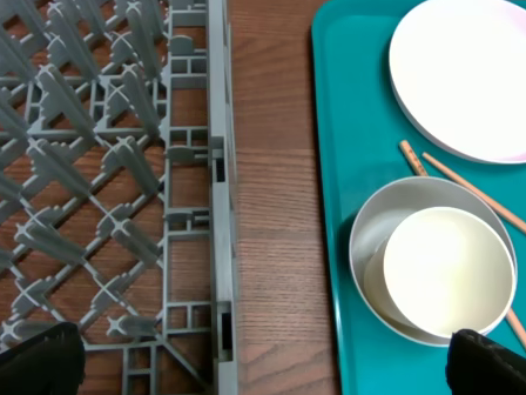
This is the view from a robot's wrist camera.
> Horizontal alignment with the teal tray at <337, 136> requires moving which way, left or right? Tell me briefly.
right
> Determine the displacement, expressed in the gripper frame, that brings the fingertips to the plate at <484, 72>. I need it in meters. Answer in a sentence.
It's 0.213 m right, 0.029 m up and 0.324 m forward.
> Determine if the end effector, advanced 0.2 m along its pointing direction, would still be short of the teal tray at <337, 136>.
yes
